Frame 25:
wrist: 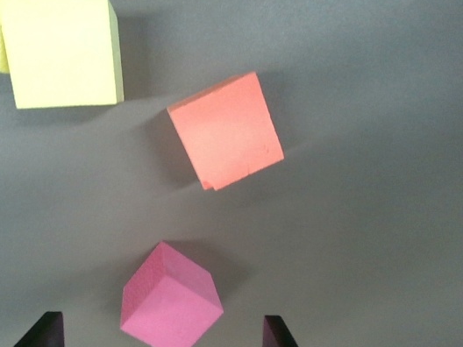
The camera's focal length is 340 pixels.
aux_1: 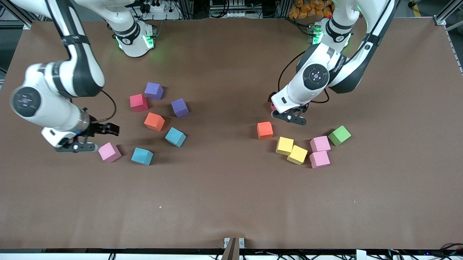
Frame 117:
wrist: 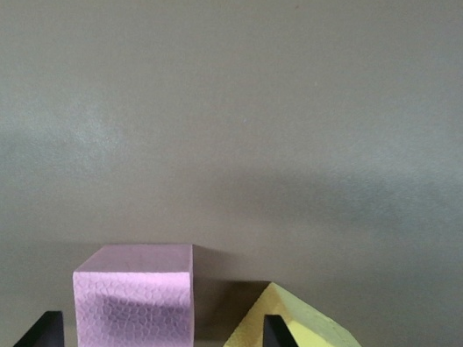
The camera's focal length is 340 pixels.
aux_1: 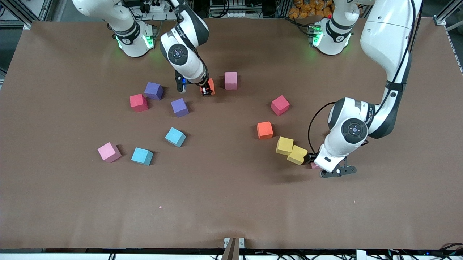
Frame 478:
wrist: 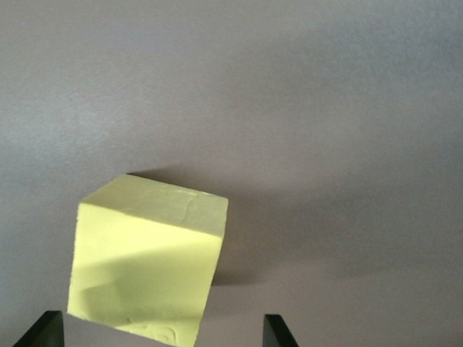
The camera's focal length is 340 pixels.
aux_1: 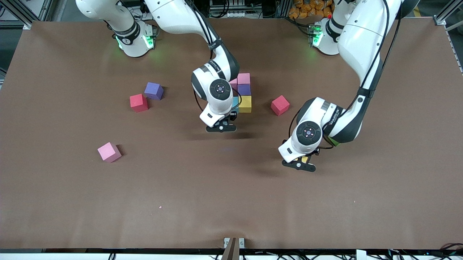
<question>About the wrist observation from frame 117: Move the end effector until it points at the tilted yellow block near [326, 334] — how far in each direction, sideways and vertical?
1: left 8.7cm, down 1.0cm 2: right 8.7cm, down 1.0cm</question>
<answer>2</answer>
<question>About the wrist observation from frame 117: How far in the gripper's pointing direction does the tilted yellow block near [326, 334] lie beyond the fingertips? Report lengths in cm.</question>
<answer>1.8cm</answer>
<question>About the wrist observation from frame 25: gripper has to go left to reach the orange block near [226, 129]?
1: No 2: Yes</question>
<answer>1</answer>
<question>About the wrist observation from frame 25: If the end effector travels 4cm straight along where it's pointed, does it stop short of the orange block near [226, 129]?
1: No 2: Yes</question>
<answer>2</answer>
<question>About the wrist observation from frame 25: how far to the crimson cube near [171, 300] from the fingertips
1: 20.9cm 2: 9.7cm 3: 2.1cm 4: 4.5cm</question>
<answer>2</answer>
